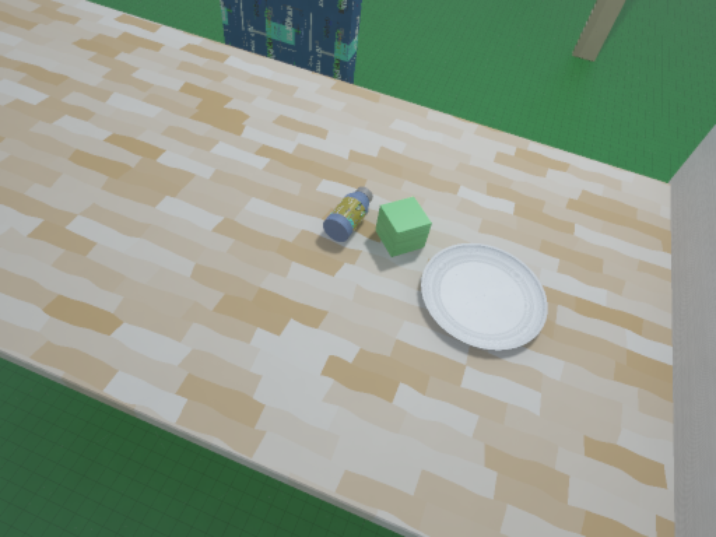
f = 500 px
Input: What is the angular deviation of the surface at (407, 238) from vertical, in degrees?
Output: 1 degree
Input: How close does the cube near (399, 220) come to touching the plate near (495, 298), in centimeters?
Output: 2.6 centimetres
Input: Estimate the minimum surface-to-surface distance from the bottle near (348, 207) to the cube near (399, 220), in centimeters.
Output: 2.1 centimetres
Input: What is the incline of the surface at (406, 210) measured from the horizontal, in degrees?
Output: 0 degrees
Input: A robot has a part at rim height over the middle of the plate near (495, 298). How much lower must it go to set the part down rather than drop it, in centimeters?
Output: 1.0 centimetres
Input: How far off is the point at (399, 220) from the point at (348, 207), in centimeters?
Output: 8.2 centimetres
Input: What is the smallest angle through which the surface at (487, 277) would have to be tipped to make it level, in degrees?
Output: 0 degrees
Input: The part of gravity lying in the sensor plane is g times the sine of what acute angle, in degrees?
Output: 37 degrees
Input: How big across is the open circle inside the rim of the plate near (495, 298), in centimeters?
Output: 18.0 centimetres
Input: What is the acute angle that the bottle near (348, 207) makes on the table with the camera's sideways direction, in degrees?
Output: 61 degrees
